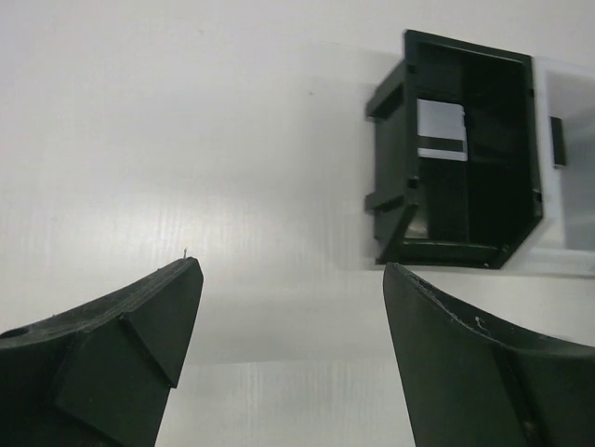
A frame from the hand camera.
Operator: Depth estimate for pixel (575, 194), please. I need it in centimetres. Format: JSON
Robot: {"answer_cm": 37.6}
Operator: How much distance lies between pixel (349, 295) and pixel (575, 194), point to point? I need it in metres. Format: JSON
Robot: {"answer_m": 0.268}
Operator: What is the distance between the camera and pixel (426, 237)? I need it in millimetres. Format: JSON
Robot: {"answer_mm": 340}
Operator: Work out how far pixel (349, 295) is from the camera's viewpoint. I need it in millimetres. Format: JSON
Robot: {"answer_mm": 320}
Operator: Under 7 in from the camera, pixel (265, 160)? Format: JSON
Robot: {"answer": false}
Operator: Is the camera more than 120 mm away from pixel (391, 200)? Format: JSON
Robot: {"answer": true}
